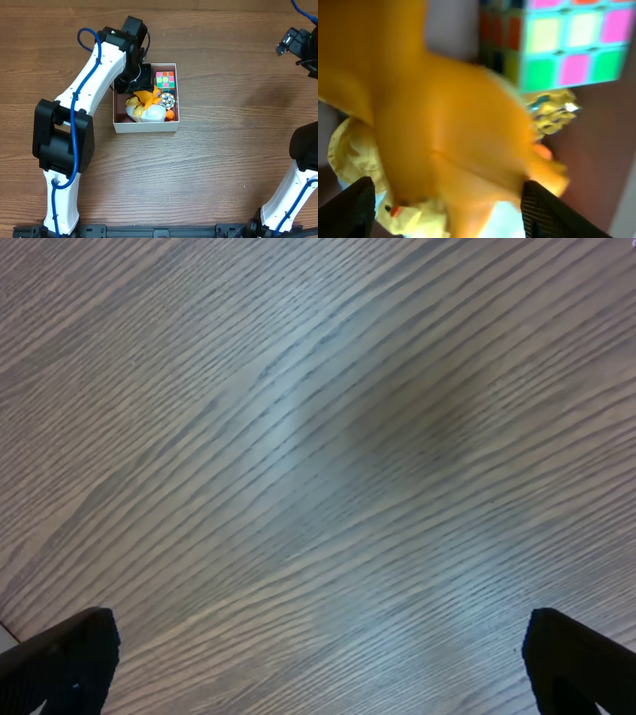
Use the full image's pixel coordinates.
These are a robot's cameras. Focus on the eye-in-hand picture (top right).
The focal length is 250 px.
the cube near (573, 22) lateral displacement relative to the gripper	Right by 54 millimetres.
the blurred orange toy near (433, 115) sideways distance from gripper	Left by 5 millimetres.
Cam view up-or-down from the gripper axis for the blurred orange toy near (433, 115)	Up.
